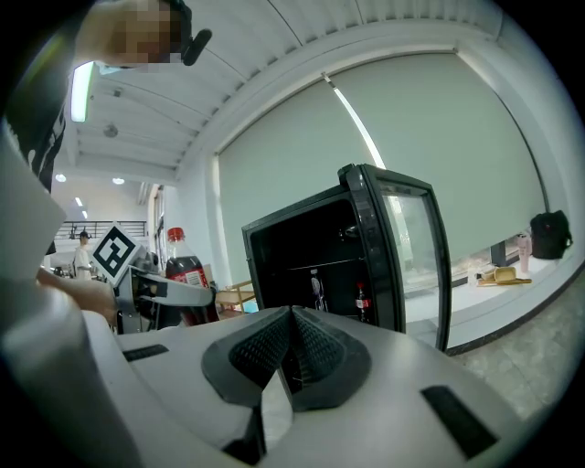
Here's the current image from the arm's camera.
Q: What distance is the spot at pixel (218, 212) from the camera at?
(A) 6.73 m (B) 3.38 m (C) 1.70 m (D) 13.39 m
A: (C)
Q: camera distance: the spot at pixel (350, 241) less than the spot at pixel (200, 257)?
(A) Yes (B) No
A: (A)
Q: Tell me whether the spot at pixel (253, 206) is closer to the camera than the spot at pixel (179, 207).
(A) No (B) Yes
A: (B)
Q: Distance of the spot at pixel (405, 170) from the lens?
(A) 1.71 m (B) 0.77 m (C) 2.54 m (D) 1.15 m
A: (B)
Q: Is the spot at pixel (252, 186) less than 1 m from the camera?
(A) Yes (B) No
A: (B)
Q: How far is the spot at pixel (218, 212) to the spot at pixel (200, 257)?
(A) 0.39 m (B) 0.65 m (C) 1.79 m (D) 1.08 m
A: (B)
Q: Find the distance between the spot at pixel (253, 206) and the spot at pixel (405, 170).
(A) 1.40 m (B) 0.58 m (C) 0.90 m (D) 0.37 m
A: (A)
